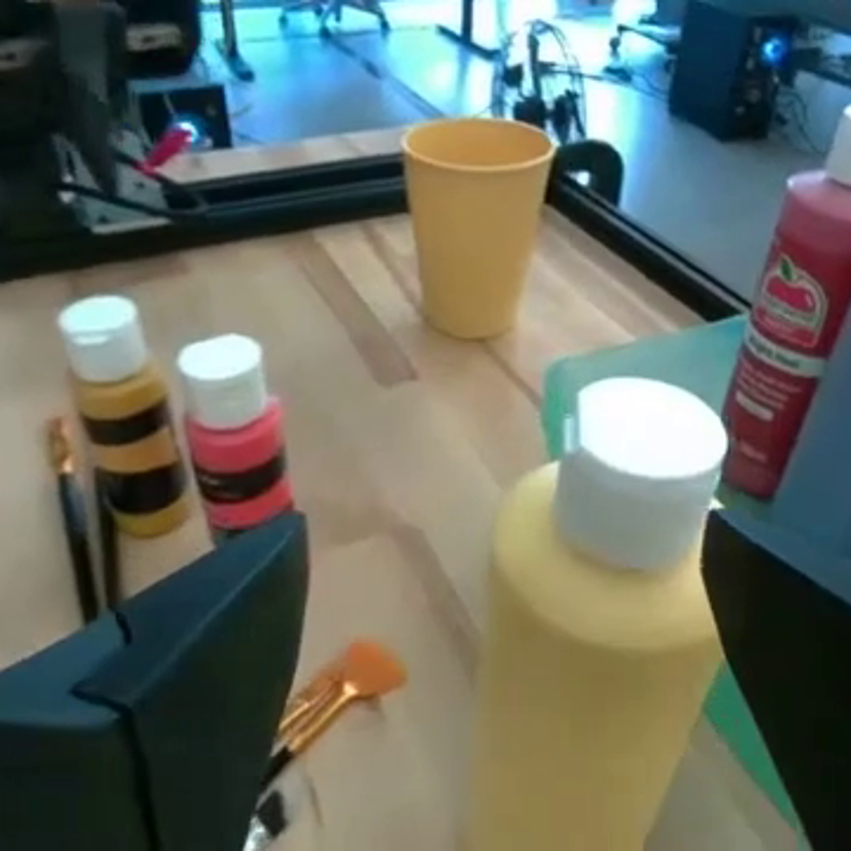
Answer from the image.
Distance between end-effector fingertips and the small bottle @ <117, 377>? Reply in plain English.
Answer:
Right now, the small bottle @ <117, 377> is 21.2 centimetres from the gripper tips.
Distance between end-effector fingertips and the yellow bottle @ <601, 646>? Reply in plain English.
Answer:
Right now, the yellow bottle @ <601, 646> is 3.3 centimetres from the gripper tips.
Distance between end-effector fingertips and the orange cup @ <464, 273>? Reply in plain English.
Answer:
Right now, the orange cup @ <464, 273> is 31.7 centimetres from the gripper tips.
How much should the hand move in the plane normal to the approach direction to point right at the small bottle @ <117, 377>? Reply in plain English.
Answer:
To line the gripper up with the small bottle @ <117, 377> in its own frame, it should move 13.0 centimetres left and 2.7 centimetres down.
